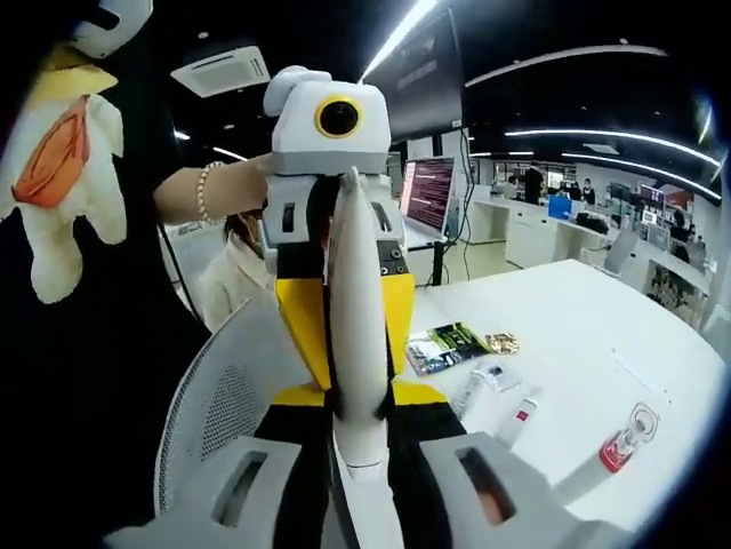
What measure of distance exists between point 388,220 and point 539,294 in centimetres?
68.9

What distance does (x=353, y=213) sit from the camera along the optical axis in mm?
83

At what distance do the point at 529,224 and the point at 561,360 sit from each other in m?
2.664

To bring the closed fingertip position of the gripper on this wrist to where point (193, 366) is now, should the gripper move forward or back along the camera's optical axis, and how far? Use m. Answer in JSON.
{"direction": "forward", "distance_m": 0.062}

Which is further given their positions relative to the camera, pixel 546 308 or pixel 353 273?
pixel 546 308

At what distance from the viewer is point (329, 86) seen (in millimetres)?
106

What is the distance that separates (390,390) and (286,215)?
4.26 inches

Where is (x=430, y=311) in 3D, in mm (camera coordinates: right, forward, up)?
(166, 568, -87)

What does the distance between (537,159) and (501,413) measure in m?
6.442

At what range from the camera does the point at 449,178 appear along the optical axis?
61.6cm

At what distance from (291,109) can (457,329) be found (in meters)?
0.492

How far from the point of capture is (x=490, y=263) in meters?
2.843

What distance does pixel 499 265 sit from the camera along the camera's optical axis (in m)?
2.729

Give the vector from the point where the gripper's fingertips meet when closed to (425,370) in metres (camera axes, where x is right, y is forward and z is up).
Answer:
(0.099, 0.257, -0.107)

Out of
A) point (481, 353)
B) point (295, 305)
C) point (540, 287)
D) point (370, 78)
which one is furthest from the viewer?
point (370, 78)

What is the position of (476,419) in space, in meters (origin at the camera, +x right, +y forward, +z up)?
(0.166, 0.276, -0.207)

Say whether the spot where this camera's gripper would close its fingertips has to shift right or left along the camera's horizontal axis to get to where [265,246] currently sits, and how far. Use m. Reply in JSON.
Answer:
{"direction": "left", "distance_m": 0.062}

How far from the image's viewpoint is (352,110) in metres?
0.116

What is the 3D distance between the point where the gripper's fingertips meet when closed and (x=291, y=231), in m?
0.094

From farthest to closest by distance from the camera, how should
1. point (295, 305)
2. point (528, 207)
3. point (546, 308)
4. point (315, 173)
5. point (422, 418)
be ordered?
point (528, 207) → point (546, 308) → point (315, 173) → point (295, 305) → point (422, 418)

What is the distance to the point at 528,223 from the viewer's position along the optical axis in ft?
7.680

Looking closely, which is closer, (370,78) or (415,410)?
(415,410)

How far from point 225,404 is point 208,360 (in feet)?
0.166

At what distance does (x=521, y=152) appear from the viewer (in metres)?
4.343

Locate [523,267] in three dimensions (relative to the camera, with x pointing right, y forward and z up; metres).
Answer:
(2.020, 2.529, 0.109)

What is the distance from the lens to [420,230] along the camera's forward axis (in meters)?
0.766

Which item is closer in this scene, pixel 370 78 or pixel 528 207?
pixel 370 78
